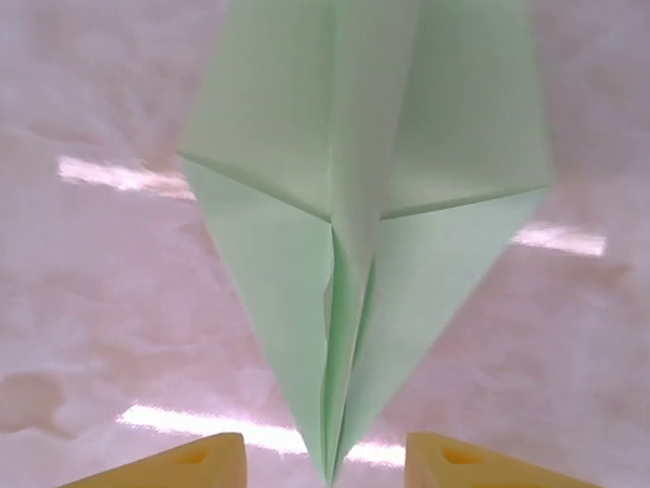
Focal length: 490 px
Depth to the kite-shaped paper plane at pixel (x=361, y=189), please. In mm, please. Digits only. Answer: 159
distance from camera to point (x=458, y=24)? In mm, please. Digits only. Answer: 149
what depth is point (x=228, y=219) at
In mm, please. Digits only. Answer: 165
